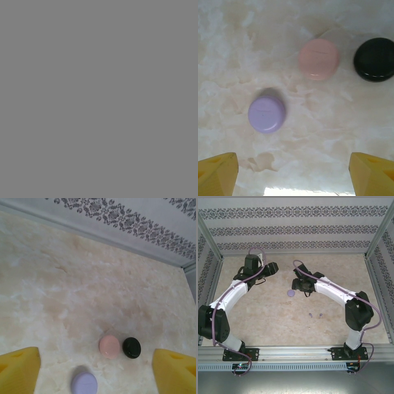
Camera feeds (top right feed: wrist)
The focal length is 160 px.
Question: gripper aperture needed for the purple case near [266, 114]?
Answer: 48 mm

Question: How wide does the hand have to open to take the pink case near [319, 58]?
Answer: 47 mm

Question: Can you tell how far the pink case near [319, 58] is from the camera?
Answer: 187 mm

